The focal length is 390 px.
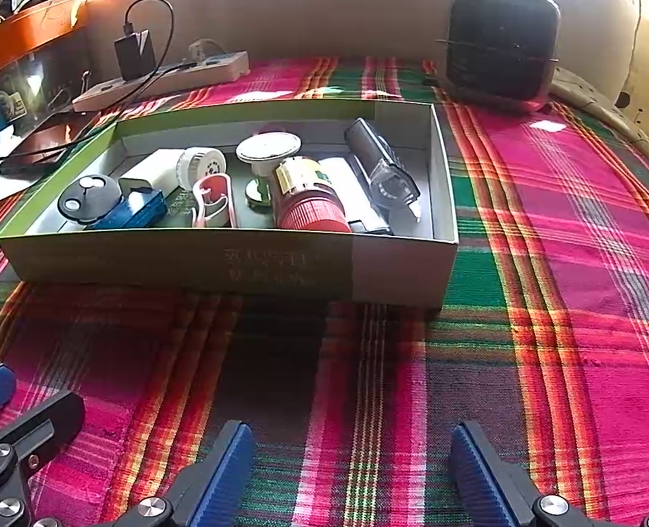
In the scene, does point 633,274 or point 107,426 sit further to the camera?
point 633,274

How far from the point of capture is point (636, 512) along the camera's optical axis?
0.264 ft

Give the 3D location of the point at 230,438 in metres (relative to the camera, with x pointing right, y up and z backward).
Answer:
(-0.027, -0.047, -0.098)

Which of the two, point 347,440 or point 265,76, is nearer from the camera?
point 347,440

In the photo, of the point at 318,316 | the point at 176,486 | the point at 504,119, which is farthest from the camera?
the point at 504,119

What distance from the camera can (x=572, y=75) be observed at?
1.418 ft

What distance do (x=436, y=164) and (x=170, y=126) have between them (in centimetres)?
19.5

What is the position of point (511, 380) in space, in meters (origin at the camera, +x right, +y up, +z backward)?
(0.069, -0.041, -0.127)

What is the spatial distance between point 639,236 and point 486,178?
4.37 inches

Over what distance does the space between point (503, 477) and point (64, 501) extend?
5.72 inches

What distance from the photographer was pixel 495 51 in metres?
0.305

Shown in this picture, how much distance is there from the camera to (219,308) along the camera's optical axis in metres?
0.161

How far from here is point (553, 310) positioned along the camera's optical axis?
15.0 cm

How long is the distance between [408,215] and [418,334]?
7.6cm

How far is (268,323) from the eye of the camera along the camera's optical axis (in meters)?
0.154

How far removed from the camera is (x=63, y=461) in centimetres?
11.0

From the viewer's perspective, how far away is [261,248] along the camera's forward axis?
5.72 inches

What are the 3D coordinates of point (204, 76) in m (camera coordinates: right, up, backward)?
(-0.149, 0.238, -0.431)

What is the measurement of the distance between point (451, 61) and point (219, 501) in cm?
39.1

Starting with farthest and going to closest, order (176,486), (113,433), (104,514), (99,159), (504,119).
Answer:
(504,119)
(99,159)
(113,433)
(104,514)
(176,486)

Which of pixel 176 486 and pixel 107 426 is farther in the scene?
pixel 107 426

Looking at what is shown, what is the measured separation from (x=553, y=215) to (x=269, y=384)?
188 millimetres

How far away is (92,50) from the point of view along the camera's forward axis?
56.7 cm
